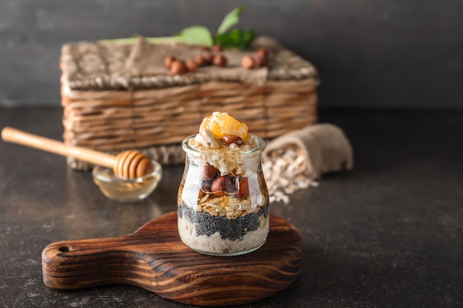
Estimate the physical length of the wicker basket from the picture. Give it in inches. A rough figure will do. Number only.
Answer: 11
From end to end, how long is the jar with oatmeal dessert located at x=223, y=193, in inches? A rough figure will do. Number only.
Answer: 5
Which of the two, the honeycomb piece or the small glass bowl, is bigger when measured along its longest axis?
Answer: small glass bowl
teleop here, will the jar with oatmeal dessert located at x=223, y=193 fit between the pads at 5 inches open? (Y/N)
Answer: Y.
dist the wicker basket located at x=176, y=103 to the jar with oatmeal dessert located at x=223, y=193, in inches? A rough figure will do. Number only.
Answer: 12
